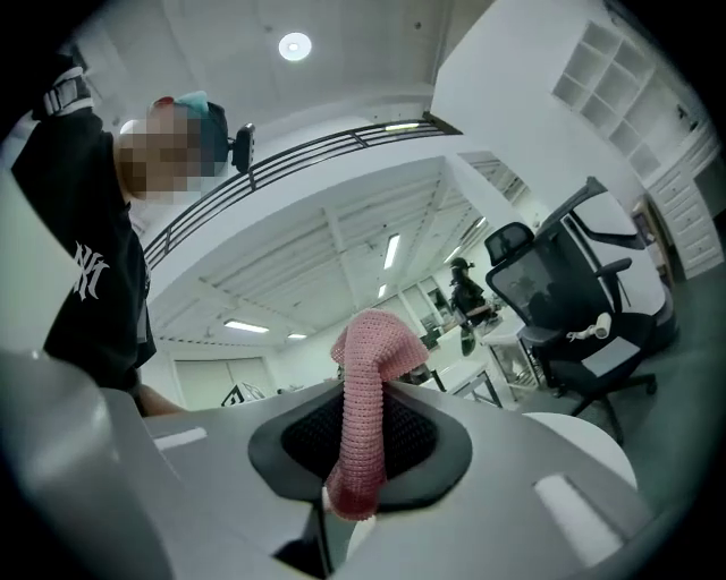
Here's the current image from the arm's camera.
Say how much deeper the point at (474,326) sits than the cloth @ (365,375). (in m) 1.72
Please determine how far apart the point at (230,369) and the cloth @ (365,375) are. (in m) 5.67
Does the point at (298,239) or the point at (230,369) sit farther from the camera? point at (230,369)
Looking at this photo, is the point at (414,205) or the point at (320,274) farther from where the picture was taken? point at (320,274)
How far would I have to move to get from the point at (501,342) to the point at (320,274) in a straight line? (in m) 2.91
